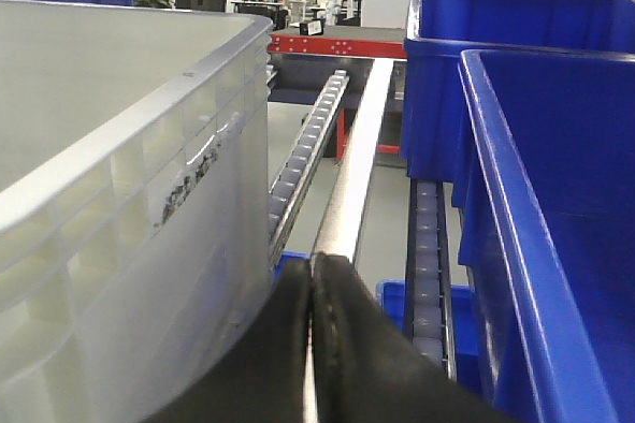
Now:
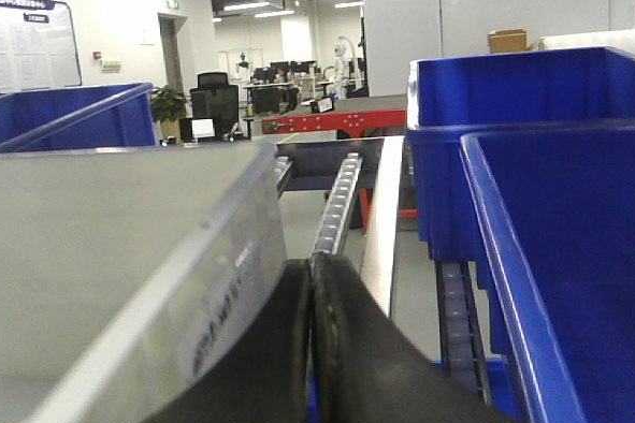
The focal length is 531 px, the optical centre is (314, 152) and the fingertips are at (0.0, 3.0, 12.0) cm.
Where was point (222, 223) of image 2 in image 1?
[208, 77]
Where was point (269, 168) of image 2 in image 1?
[261, 41]
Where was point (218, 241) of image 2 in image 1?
[202, 95]
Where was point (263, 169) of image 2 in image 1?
[256, 39]
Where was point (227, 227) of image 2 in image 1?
[212, 84]
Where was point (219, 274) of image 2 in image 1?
[199, 130]
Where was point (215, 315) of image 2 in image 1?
[191, 169]
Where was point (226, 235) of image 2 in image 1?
[210, 94]
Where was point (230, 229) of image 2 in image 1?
[215, 89]
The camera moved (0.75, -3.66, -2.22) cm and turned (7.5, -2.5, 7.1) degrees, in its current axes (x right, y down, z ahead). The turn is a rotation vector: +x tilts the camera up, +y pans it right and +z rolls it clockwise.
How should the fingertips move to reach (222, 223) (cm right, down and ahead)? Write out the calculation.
Same point in image 1: (208, 77)
Lens distortion: small
Corrected for the turn = (208, 77) rotated by (-7.5, 2.5, -7.1) degrees = (229, 159)
Shift in y = 159 − 223 = -64 px
Pixels from centre = 159 − 152 = 7 px
Depth = (focal length × move down − pixels from centre × move ahead) ÷ shift = (531 × (-3.66) − 7 × (-2.22)) ÷ (-64) = (-1943.46 − (-15.54)) ÷ (-64) = -1927.92 ÷ (-64) = 30.1 cm
Right of the camera = (x − centre x) × depth ÷ focal length = (222 − 314) × 30.1 ÷ 531 = -5.2 cm
Down from the camera = (y − centre y) × depth ÷ focal length = (223 − 152) × 30.1 ÷ 531 = 4.0 cm
Offset = (right, down, depth) − fingertips = (-5.2, 4.0, 30.1) − (0.0, 3.0, 12.0) = (-5.2, 1.0, 18.1) cm
Between the fingers? no
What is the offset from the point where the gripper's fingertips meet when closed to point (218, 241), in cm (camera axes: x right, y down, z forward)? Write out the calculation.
Same point in image 1: (202, 95)
Lens distortion: small
Corrected for the turn = (202, 95) rotated by (-7.5, 2.5, -7.1) degrees = (225, 177)
Shift in y = 177 − 241 = -64 px
Pixels from centre = 177 − 152 = 25 px
Depth = (focal length × move down − pixels from centre × move ahead) ÷ shift = (531 × (-3.66) − 25 × (-2.22)) ÷ (-64) = (-1943.46 − (-55.5)) ÷ (-64) = -1887.96 ÷ (-64) = 29.5 cm
Right of the camera = (x − centre x) × depth ÷ focal length = (218 − 314) × 29.5 ÷ 531 = -5.3 cm
Down from the camera = (y − centre y) × depth ÷ focal length = (241 − 152) × 29.5 ÷ 531 = 4.9 cm
Offset = (right, down, depth) − fingertips = (-5.3, 4.9, 29.5) − (0.0, 3.0, 12.0) = (-5.3, 1.9, 17.5) cm
Between the fingers? no
